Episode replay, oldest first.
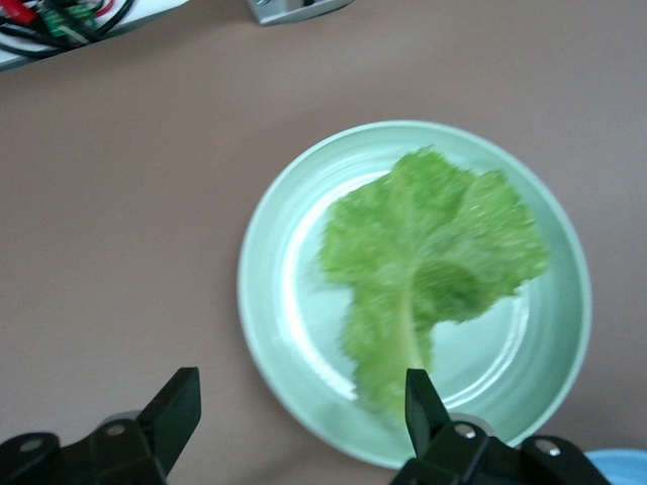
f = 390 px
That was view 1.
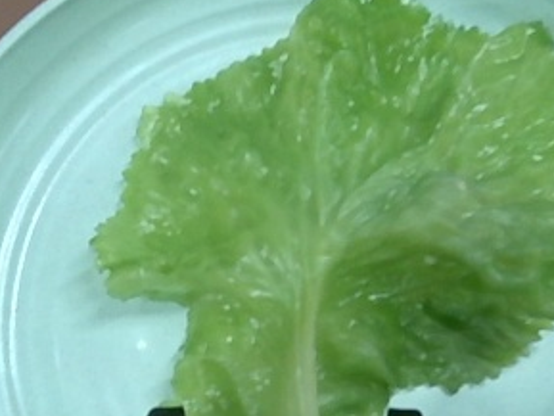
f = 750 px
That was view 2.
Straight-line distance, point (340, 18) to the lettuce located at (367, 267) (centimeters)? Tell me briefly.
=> Best guess: 6.8 cm.
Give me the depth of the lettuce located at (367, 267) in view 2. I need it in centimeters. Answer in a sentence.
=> It's about 17.2 cm away.
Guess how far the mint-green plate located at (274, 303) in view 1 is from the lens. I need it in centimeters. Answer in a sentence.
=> It's roughly 22.5 cm from the lens.
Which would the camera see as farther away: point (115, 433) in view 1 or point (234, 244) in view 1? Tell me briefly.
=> Point (234, 244) in view 1, by depth.
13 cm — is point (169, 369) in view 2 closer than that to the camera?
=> no
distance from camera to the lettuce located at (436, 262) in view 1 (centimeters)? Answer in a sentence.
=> It's 22.4 cm away.
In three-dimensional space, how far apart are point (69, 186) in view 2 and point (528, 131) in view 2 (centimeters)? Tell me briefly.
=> Around 11.7 cm.
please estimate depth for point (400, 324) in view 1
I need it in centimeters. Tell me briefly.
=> Estimated at 21.8 cm.
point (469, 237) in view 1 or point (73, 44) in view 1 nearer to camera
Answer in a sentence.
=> Pretty sure it's point (469, 237) in view 1.
